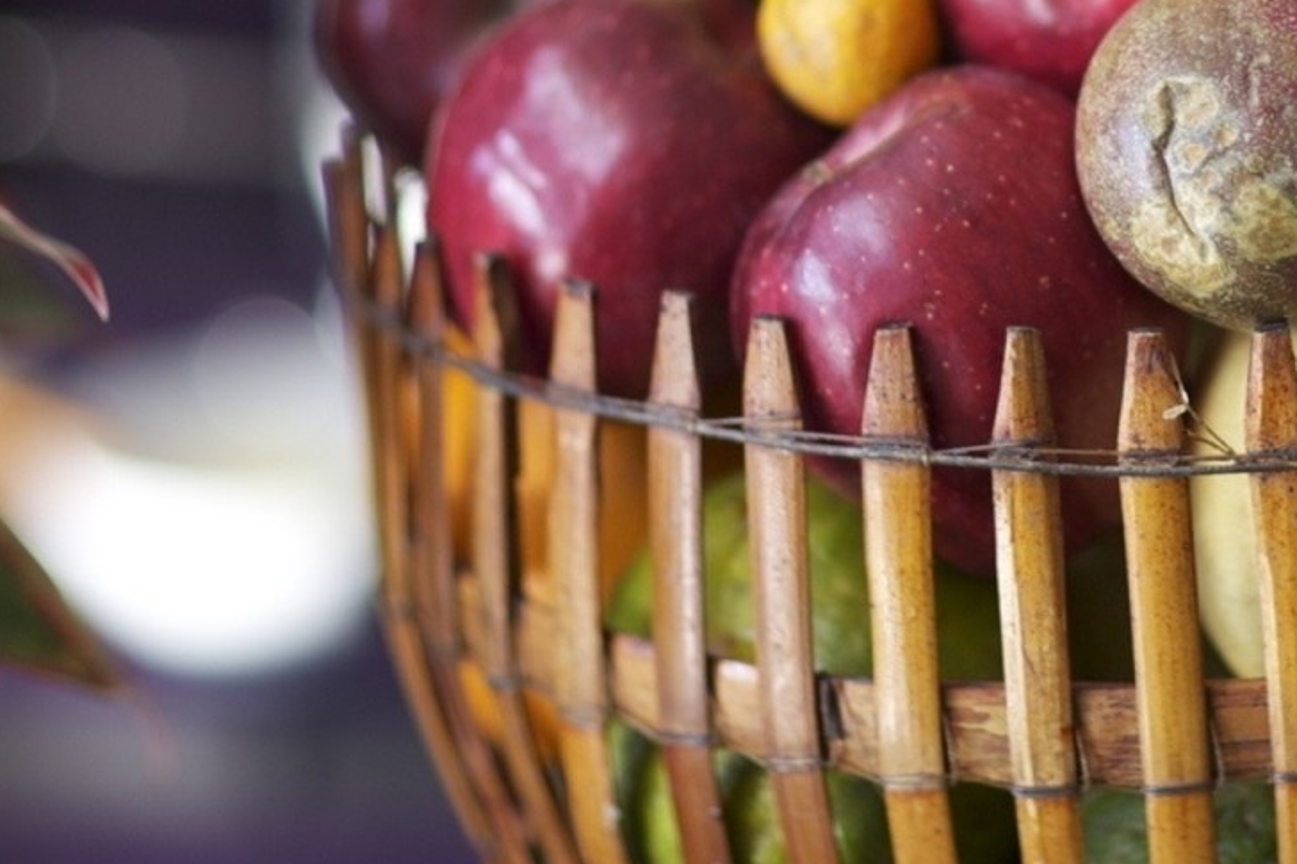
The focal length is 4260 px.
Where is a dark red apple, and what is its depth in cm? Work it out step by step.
Position in the image: (954, 278)
Edges: (875, 104), (1071, 538)
Size in the image = sqrt((1071 - 875)^2 + (538 - 104)^2) = 476 px
Physical size: about 8.3 cm
Distance from the camera = focal length * physical size / size in the image = 4260 * 8.3 / 476 = 74.3 cm
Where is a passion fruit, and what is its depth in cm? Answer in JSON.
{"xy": [1251, 143], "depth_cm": 70.3}
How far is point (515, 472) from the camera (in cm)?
77.9
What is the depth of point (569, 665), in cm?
75.8
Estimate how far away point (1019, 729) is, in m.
0.712
